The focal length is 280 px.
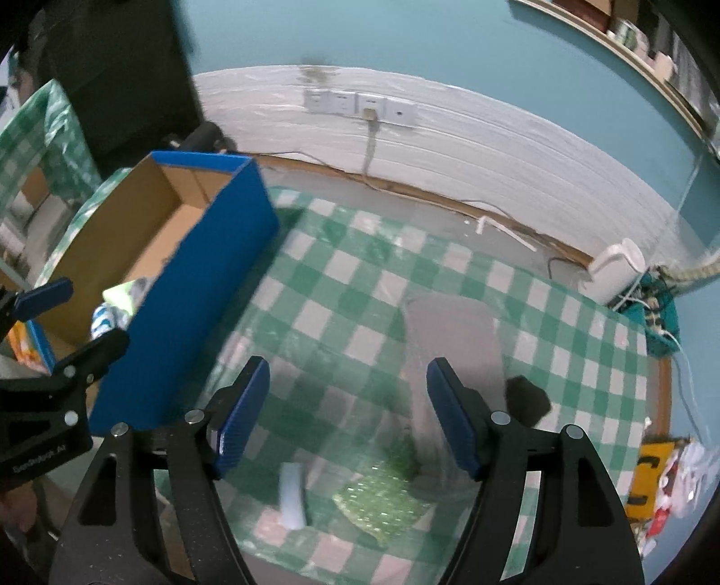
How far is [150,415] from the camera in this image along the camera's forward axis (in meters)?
0.204

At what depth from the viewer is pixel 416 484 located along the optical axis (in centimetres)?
18.4

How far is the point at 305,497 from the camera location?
203mm

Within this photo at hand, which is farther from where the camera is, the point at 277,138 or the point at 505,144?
the point at 277,138

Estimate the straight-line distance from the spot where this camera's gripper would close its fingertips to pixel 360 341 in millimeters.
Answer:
153

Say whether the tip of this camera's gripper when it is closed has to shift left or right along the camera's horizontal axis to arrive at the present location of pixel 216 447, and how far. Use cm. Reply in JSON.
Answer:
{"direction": "left", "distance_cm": 3.8}

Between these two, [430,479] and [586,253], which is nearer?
[430,479]

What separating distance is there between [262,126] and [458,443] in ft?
3.500

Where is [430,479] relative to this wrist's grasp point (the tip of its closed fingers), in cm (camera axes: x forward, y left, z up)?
(4.8, -6.4, -11.1)

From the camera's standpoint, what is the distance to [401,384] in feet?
0.864

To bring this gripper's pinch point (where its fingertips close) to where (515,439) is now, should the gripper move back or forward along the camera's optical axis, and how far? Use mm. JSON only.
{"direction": "back", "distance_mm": 68}

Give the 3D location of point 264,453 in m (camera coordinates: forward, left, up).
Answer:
(0.221, 0.078, -0.151)

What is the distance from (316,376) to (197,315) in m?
0.132

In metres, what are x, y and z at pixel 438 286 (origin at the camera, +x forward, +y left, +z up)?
(0.305, -0.102, 0.006)

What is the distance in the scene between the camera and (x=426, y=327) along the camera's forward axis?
25.9 centimetres

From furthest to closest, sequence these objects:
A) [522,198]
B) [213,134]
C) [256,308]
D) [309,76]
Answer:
[213,134]
[522,198]
[309,76]
[256,308]

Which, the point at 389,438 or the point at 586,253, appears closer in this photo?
the point at 389,438

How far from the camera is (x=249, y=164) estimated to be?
0.792ft

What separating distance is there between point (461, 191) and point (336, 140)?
434 mm

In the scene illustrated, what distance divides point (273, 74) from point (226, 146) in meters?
0.406

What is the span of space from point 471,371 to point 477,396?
0.156 meters

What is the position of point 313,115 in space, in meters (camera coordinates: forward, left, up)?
(0.752, 0.109, 0.559)

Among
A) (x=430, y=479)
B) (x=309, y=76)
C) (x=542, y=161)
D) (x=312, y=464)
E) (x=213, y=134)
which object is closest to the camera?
(x=430, y=479)

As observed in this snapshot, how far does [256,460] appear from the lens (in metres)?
0.216

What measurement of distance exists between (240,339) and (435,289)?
217 mm

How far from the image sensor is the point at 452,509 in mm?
196

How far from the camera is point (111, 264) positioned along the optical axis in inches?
11.79
